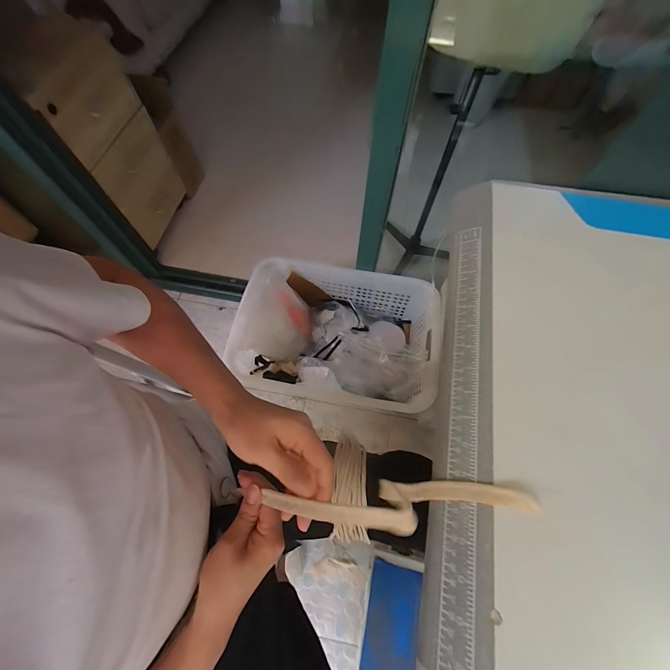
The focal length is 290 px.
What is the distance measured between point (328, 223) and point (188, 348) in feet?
4.546

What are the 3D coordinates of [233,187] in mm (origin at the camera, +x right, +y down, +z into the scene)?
(-502, -728, 1442)

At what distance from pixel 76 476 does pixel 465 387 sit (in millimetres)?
321

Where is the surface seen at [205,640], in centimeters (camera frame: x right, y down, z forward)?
(-11.6, 27.4, 26.2)

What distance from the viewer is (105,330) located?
27.5 cm

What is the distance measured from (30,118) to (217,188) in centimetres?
75.4

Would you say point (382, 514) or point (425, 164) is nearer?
point (382, 514)

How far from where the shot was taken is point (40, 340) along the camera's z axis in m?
0.198

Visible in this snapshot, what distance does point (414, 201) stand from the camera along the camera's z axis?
126.3 centimetres

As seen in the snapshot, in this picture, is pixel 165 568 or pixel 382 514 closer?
pixel 382 514

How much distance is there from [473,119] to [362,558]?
207.4 cm

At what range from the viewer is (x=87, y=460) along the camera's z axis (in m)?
0.203

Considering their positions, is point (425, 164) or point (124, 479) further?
point (425, 164)

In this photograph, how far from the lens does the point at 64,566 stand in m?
0.184

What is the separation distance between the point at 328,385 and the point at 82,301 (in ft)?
2.070

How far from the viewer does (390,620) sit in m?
0.751

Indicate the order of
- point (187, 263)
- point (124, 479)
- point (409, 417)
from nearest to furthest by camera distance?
point (124, 479) → point (409, 417) → point (187, 263)

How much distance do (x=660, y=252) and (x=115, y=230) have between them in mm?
1407

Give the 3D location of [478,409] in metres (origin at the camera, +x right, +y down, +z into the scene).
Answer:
(0.138, 0.072, 0.281)

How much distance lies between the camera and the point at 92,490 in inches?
7.90

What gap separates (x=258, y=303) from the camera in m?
0.885

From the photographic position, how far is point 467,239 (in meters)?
0.382

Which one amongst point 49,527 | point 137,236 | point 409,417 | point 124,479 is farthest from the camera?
point 137,236
